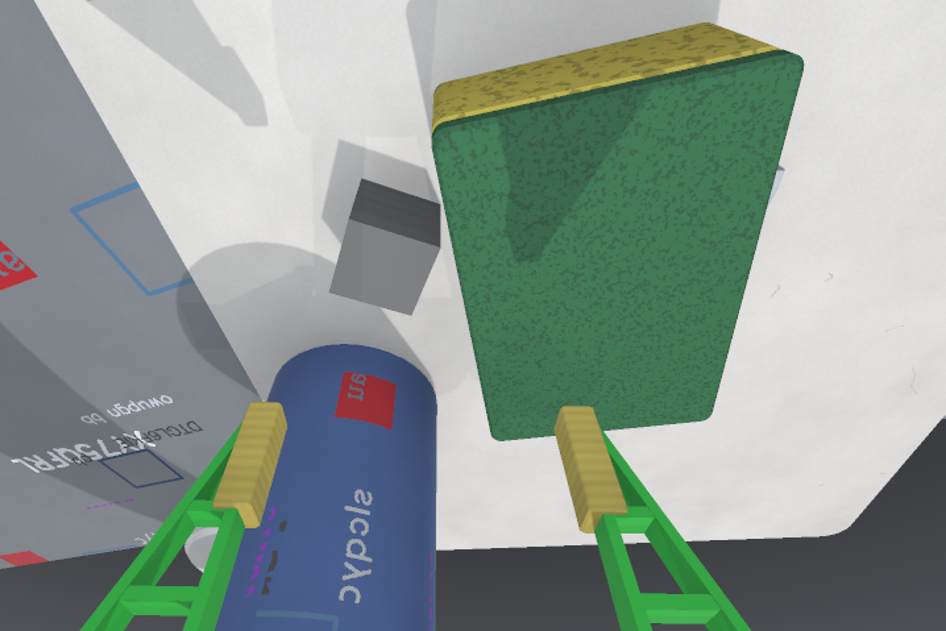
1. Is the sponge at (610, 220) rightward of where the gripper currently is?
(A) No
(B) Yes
B
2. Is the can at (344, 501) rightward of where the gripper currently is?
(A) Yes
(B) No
B
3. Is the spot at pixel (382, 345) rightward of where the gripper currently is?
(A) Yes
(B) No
B
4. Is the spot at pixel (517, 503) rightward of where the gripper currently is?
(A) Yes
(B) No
A
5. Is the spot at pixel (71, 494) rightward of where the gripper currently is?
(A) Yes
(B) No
B
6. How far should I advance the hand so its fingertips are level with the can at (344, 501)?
0.9 centimetres.
